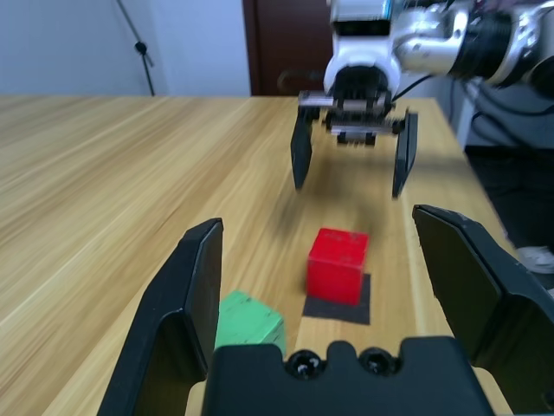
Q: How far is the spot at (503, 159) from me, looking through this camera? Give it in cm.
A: approximately 197.2 centimeters
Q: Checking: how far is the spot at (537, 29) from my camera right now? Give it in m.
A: approximately 0.311 meters
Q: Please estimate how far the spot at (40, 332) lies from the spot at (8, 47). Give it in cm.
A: approximately 128.6 centimeters
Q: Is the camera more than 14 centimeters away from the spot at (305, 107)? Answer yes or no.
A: yes
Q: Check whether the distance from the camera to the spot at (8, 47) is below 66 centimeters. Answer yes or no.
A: no
